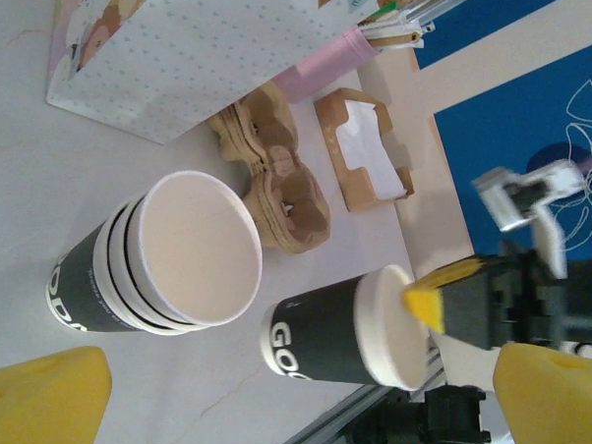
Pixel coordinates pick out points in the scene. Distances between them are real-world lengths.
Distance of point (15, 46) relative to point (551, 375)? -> 393 millimeters.
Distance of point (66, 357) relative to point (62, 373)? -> 7 millimeters.
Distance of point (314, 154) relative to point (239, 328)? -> 333 millimeters.
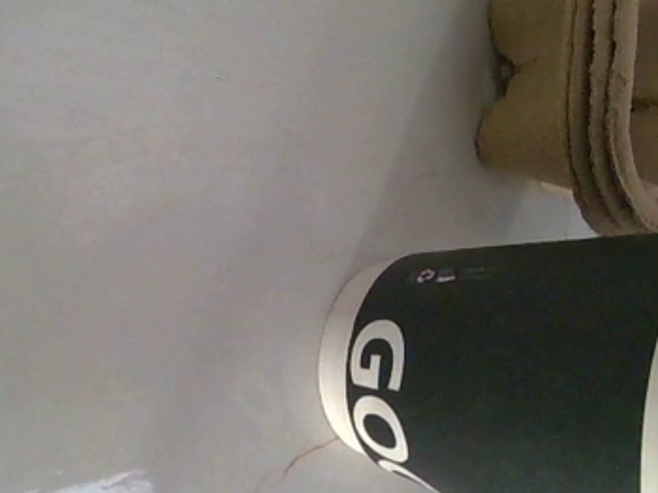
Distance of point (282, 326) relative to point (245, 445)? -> 33 millimeters.
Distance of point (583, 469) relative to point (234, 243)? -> 95 millimeters.
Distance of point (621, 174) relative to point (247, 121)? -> 105 millimeters.
